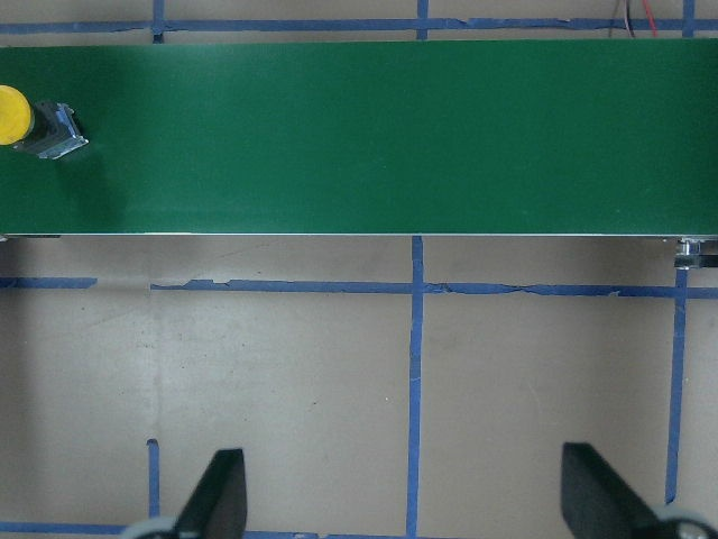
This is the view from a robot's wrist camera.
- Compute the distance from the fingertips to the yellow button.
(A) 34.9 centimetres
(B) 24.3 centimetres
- A
